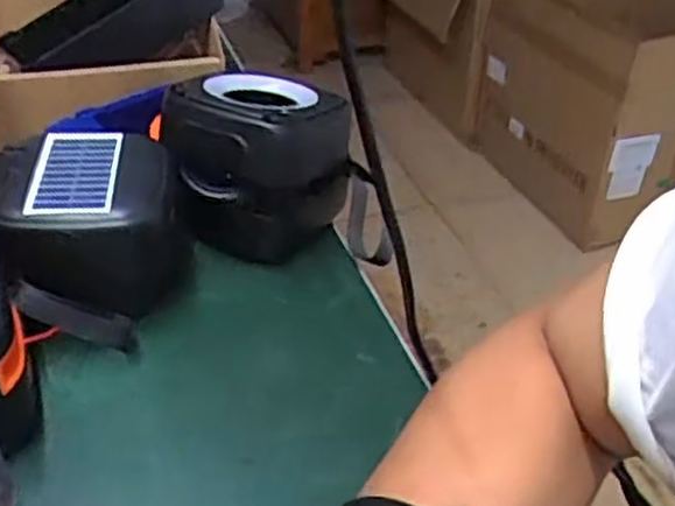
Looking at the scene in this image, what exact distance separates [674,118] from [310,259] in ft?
3.76

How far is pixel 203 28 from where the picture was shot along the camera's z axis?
2.478 ft

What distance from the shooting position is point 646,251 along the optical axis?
1.077 ft

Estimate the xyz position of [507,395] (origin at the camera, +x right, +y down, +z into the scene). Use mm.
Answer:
(71, 60, 363)

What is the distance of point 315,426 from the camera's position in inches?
18.12

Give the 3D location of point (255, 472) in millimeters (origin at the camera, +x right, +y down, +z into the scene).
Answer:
(-41, 112, 439)

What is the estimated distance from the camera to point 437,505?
344 millimetres

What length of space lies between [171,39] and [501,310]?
1100 mm

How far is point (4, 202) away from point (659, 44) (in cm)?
129.0

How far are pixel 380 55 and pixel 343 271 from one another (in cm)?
181.7

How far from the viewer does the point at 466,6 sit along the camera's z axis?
1739 millimetres

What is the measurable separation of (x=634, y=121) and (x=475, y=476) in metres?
1.31

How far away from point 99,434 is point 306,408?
110 mm

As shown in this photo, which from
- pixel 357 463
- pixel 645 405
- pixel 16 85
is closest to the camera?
pixel 645 405

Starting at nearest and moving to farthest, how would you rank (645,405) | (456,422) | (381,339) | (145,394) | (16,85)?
(645,405) → (456,422) → (145,394) → (381,339) → (16,85)

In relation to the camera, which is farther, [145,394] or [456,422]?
[145,394]

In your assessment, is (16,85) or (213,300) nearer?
(213,300)

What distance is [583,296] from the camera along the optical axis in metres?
0.36

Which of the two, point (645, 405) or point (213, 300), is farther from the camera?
point (213, 300)

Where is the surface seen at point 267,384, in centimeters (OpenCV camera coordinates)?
(-4.0, 7.4, 49.1)

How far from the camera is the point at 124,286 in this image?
0.52 m

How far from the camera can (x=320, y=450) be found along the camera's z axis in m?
0.44

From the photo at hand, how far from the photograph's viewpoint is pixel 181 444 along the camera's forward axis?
0.45 meters
